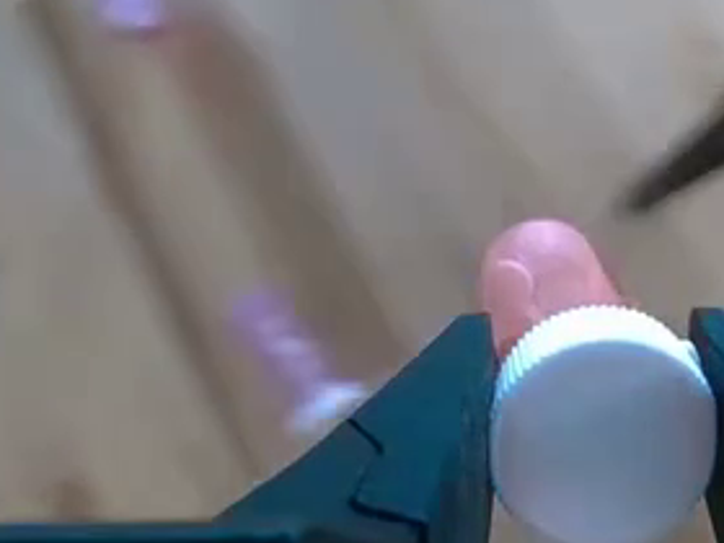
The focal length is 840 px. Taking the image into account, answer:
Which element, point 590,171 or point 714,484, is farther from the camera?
point 590,171

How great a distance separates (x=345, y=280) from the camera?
15.04 inches

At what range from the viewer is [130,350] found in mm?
386

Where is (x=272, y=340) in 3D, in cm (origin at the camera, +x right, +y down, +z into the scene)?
(-3.6, 2.9, 38.2)

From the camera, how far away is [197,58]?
1.320 feet

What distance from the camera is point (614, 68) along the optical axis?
0.384 m

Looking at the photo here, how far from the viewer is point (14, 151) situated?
404mm

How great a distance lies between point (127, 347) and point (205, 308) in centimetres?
3.6

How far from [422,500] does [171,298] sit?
33.6cm

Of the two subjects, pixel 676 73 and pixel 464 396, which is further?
pixel 676 73

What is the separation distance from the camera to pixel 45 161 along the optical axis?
0.402 meters

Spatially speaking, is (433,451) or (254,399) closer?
(433,451)

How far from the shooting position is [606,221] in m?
0.375

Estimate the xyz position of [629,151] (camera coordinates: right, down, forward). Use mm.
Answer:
(126, -56, 378)

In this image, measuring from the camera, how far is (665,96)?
0.380 metres

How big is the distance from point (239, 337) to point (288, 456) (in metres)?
0.055

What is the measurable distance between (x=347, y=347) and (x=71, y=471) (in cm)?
12.3
